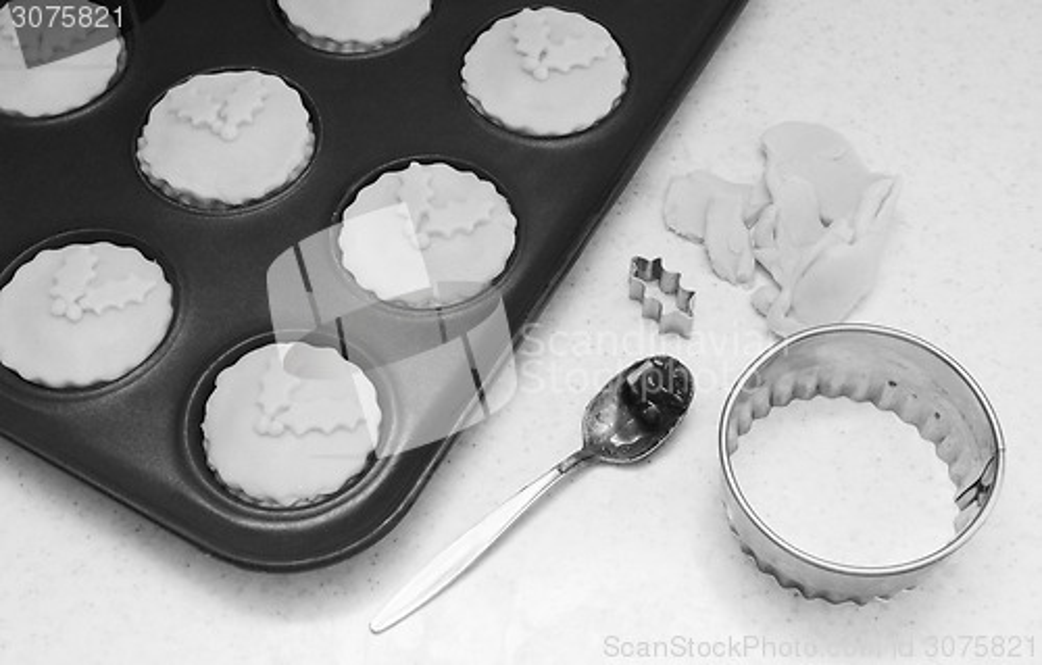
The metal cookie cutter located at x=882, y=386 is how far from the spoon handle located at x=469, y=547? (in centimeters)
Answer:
I'd say 14.4 centimeters.
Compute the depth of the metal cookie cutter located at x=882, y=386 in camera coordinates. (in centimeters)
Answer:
I'd estimate 63.5 centimeters.
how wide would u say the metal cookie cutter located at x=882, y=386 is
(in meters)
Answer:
It's about 0.089 meters across.
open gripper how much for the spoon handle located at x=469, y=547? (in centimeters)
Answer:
About 0.8 centimeters across.
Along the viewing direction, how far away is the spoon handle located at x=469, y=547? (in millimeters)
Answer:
It's about 619 millimeters away.
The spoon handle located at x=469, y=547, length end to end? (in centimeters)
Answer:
8.8 centimeters.
